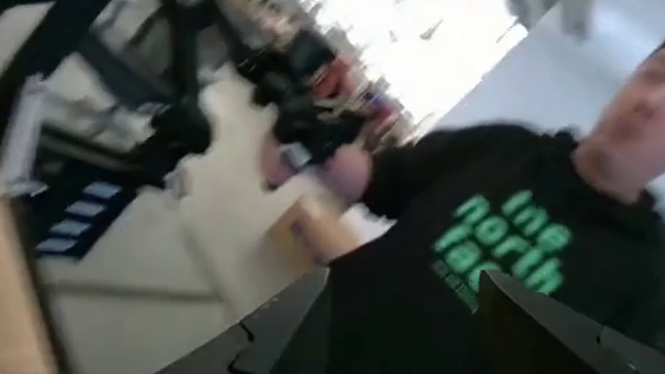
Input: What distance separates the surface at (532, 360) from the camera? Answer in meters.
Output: Looks like 0.075 m.
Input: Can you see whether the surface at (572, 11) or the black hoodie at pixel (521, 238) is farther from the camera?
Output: The surface at (572, 11) is farther.
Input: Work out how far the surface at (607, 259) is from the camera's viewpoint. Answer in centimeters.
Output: It's roughly 49.5 cm from the lens.
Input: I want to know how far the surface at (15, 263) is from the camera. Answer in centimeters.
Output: About 49.6 cm.
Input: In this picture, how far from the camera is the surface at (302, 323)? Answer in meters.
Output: Depth: 0.075 m.
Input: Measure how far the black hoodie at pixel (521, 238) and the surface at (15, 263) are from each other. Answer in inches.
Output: The distance is about 22.3 in.
